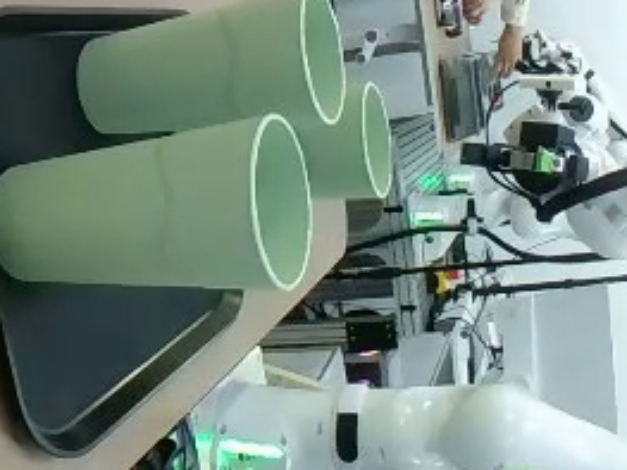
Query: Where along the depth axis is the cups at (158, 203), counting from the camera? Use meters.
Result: About 0.386 meters.
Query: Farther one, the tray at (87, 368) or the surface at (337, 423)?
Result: The surface at (337, 423).
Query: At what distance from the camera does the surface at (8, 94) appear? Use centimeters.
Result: About 46.0 centimeters.
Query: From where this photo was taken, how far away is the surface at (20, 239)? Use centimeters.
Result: About 41.7 centimeters.
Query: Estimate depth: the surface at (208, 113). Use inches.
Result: About 19.4 inches.
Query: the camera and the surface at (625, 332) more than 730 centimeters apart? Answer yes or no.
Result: No.
